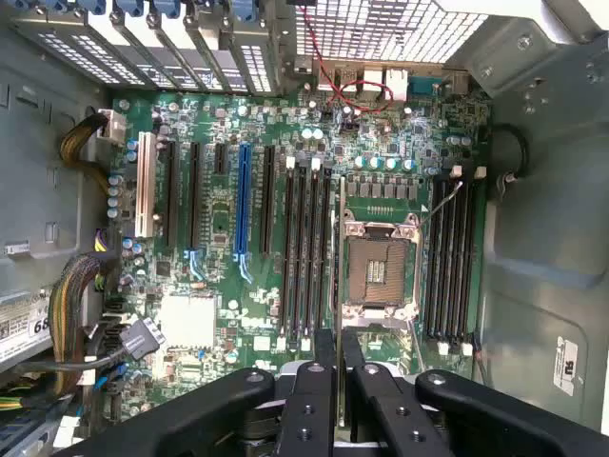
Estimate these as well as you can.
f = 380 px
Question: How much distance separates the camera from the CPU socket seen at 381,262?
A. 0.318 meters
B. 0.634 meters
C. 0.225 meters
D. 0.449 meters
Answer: A.

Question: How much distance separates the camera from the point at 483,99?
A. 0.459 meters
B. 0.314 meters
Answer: B.

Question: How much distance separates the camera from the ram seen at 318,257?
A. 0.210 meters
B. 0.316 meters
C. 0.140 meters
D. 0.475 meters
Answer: B.

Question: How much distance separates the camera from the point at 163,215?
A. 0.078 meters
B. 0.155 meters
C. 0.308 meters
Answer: C.

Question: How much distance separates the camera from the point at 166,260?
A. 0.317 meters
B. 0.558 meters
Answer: A.

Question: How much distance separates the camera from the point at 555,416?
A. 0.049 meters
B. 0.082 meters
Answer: B.

